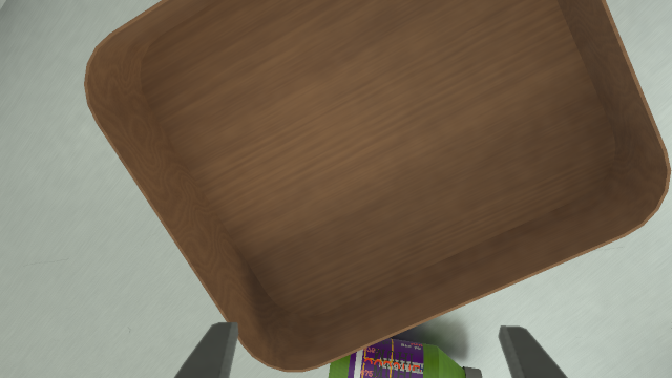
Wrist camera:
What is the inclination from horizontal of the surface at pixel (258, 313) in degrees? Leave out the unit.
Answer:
90
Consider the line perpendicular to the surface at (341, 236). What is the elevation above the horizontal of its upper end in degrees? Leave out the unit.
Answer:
90
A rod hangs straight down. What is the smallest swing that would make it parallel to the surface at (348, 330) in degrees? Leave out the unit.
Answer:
0
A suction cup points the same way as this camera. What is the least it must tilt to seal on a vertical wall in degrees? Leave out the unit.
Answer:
73
